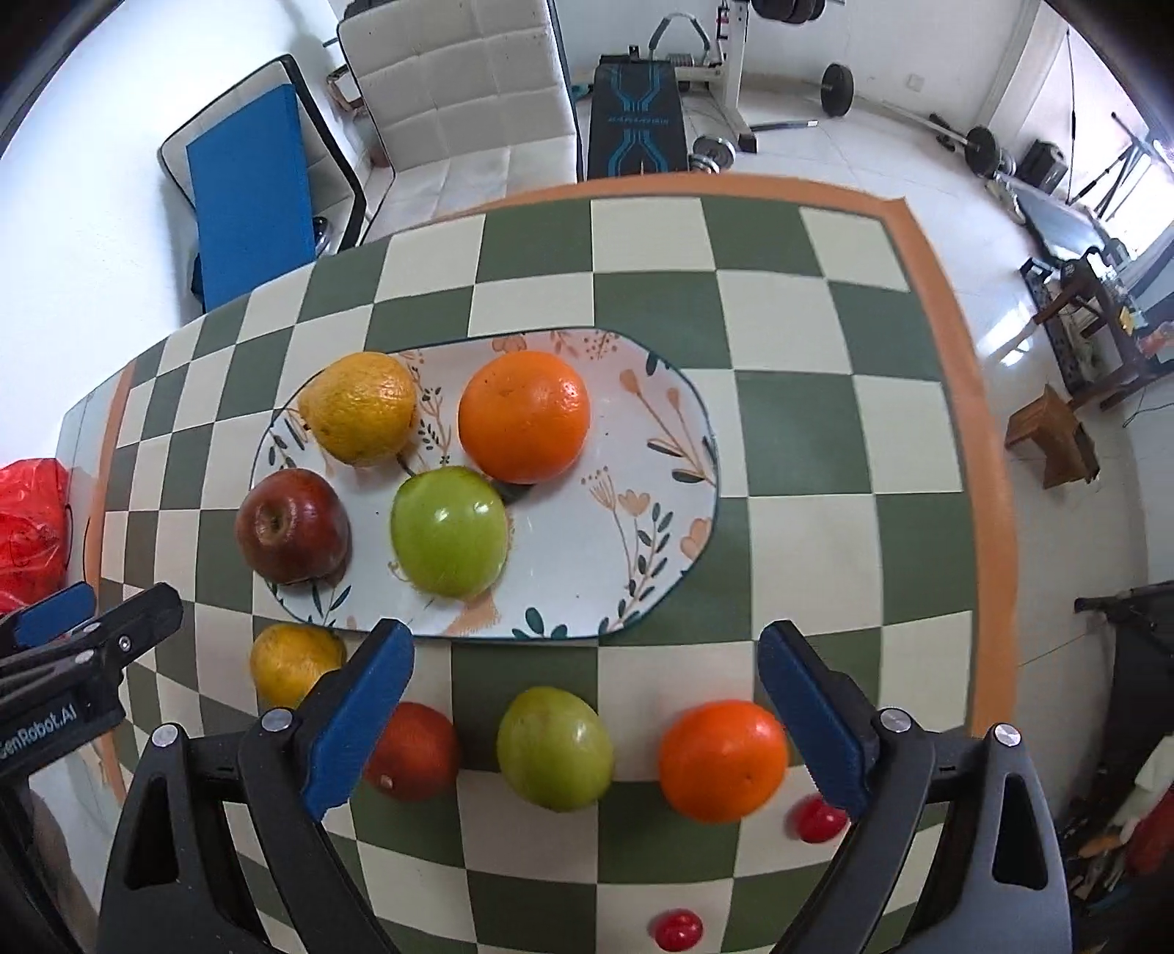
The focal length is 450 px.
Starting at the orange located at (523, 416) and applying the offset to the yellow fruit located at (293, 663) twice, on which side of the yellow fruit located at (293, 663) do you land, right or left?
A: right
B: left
B
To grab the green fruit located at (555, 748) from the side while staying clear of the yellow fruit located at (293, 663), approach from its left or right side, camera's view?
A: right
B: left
A
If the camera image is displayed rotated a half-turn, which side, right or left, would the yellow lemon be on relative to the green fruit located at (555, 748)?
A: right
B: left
A
